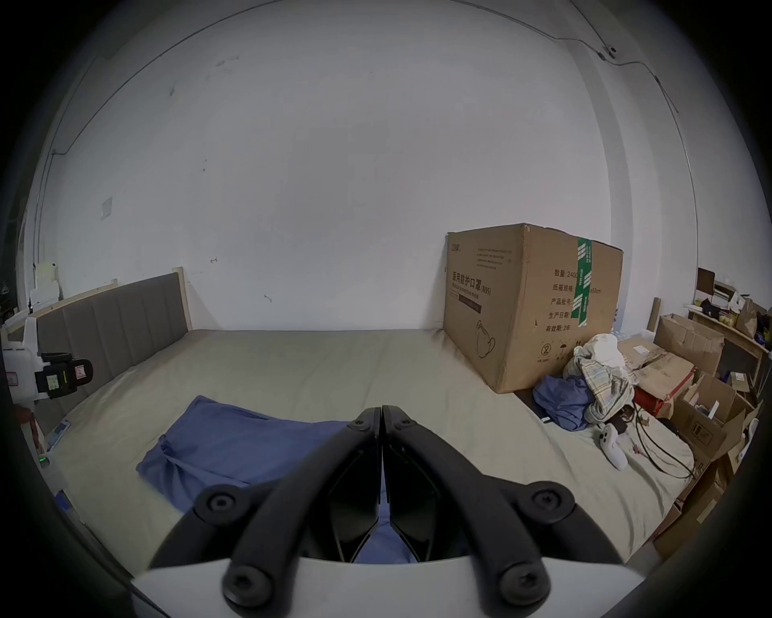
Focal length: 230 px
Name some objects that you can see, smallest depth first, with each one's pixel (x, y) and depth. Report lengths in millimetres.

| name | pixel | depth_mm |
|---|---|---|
| blue crumpled cloth | [565, 401] | 457 |
| large cardboard box | [520, 300] | 544 |

